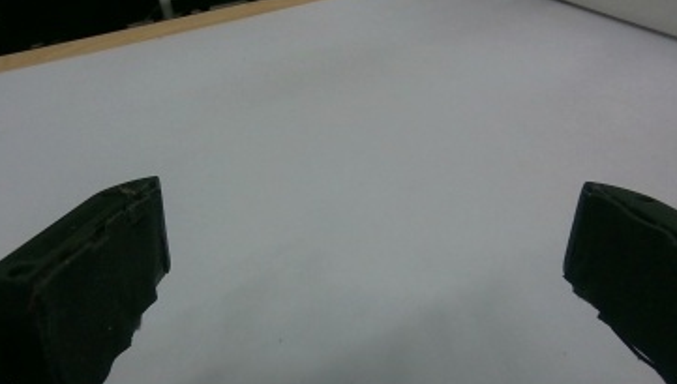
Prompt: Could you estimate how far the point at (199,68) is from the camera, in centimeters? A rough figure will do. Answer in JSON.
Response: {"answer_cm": 32}

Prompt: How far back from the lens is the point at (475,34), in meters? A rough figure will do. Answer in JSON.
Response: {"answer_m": 0.36}

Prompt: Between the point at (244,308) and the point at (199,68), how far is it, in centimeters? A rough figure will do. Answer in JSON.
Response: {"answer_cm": 23}

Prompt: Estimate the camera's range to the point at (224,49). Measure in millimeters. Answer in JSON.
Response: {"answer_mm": 349}

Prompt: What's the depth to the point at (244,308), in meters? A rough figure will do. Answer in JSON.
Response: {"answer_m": 0.17}

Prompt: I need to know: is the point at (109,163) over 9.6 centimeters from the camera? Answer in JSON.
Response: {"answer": true}

